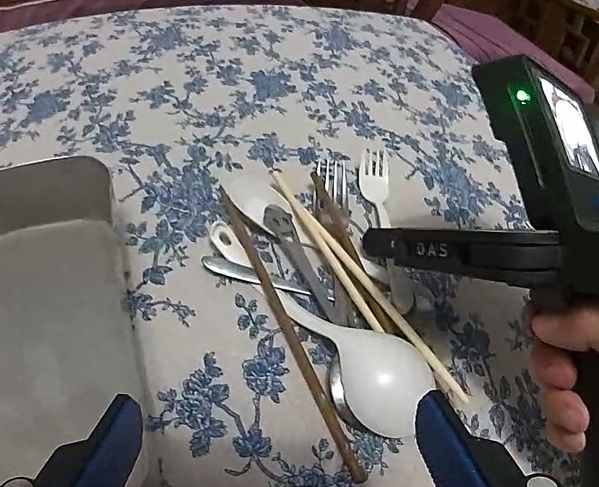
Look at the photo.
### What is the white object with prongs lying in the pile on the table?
A white fork

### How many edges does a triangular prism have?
A triangular prism has nine edges.

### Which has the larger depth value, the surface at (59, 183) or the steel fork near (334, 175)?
the steel fork near (334, 175)

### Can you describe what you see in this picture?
A pile of spoons, forks and chopsticks lies on a blue and white floral tablecloth beside a grey metal tray, while a hand holds a black device on the right.

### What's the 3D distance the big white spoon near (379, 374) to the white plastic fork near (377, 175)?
19.2 centimetres

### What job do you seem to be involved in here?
It looks like picking out utensils from a pile, perhaps to sort them into the metal tray.

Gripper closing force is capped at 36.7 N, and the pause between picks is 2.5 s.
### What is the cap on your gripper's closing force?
36.7 N

